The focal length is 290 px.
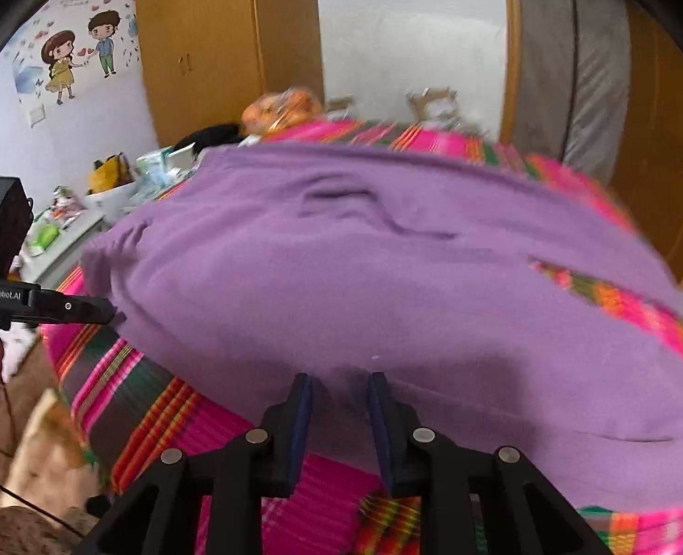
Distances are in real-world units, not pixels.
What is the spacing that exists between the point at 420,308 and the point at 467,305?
0.029 m

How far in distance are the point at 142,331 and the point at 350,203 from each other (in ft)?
0.627

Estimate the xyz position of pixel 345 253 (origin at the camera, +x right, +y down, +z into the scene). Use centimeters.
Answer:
(0.3, -1.6, 18.6)

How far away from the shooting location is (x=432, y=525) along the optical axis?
1.54 inches

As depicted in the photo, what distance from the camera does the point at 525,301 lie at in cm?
15.2

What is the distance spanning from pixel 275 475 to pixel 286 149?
40.0 cm

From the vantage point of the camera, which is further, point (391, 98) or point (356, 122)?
point (391, 98)

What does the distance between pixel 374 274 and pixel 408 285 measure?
0.022m

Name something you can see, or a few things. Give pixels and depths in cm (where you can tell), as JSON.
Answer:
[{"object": "sweater", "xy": [366, 269], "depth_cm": 17.3}, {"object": "wooden wardrobe", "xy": [232, 51]}]

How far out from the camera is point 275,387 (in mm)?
126

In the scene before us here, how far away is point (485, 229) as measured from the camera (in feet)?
0.719

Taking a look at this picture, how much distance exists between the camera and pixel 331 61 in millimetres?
1236

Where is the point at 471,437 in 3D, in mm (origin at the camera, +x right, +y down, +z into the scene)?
(58, 69, 101)

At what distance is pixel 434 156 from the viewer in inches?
13.09

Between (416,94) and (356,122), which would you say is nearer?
(356,122)

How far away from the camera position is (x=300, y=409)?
0.281 feet

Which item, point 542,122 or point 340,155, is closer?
point 340,155

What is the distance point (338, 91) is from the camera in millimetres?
1343
